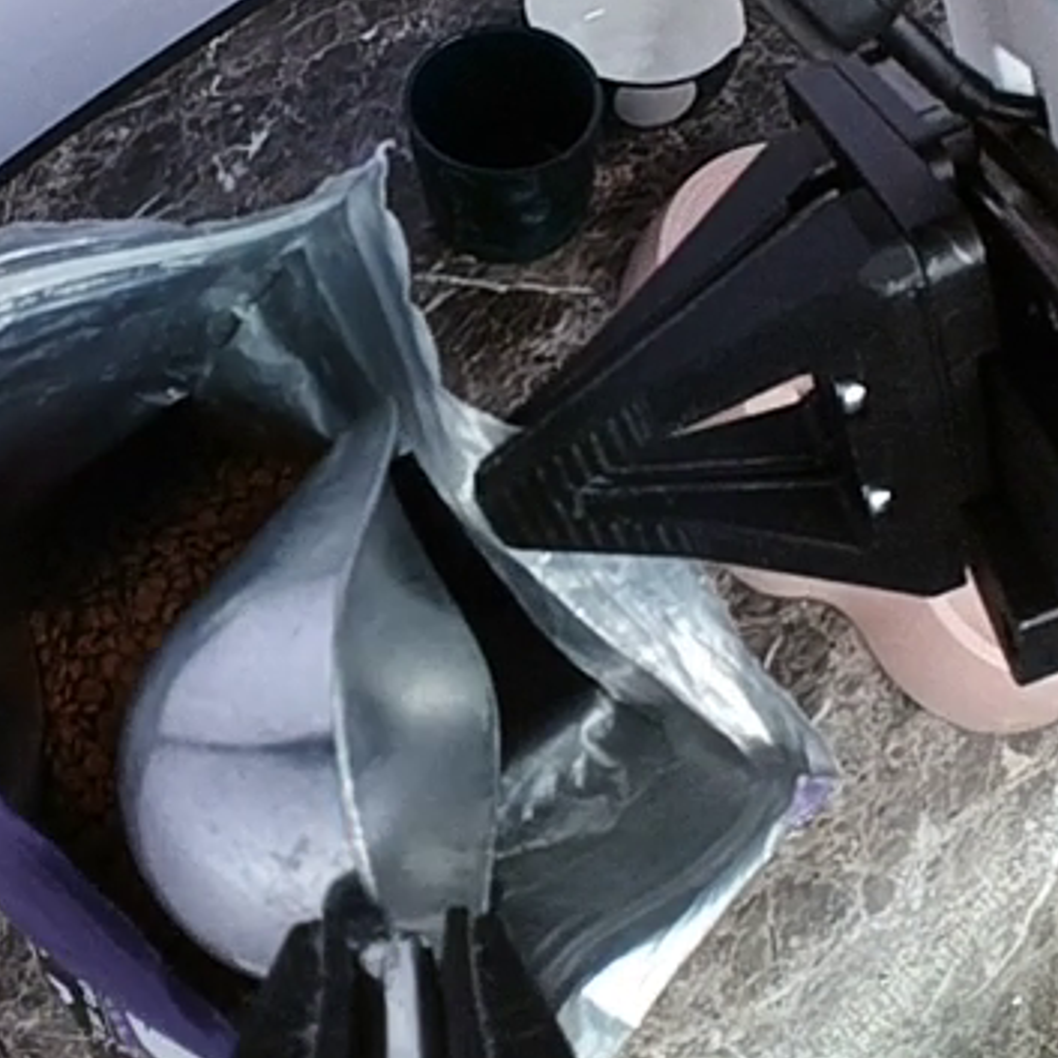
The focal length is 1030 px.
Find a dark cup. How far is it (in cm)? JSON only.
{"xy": [505, 100], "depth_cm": 48.5}
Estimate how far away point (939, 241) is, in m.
0.114
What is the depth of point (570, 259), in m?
0.498
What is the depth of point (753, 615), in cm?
41.9
